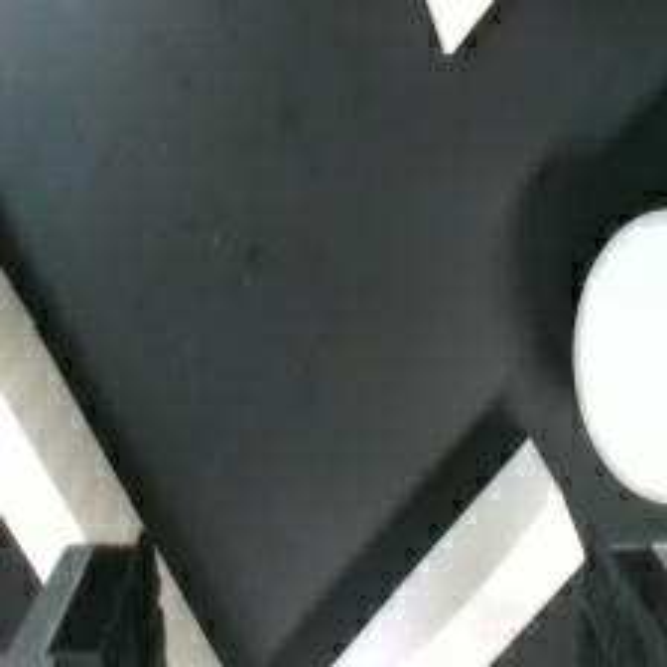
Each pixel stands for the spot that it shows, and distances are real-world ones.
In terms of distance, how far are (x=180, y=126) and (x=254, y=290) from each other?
0.149 feet

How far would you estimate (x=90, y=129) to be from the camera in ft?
0.594

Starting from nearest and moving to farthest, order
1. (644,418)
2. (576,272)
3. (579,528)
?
(644,418) → (576,272) → (579,528)

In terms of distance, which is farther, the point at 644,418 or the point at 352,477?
the point at 352,477

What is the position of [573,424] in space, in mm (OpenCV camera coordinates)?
(104, 24, 209)

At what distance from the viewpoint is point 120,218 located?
0.187 m

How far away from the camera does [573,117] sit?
187 millimetres

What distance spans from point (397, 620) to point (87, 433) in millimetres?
140

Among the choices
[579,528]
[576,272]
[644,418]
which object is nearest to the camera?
[644,418]

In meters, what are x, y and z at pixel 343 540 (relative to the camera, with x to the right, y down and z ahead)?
(0.003, 0.055, 0.215)

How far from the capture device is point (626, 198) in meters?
0.194

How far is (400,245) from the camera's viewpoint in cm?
19.3

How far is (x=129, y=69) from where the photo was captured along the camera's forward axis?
0.178 metres

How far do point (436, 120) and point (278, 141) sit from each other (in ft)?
0.204

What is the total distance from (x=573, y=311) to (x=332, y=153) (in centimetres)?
10.9

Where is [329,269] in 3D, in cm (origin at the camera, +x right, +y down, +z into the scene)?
(-0.4, -1.4, 19.4)

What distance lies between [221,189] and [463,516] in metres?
0.132

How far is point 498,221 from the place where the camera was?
0.634ft

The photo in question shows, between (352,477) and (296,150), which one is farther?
(352,477)

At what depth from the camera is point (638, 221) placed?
17.4cm

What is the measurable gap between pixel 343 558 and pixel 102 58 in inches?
6.02

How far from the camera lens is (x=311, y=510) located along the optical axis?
8.33 inches
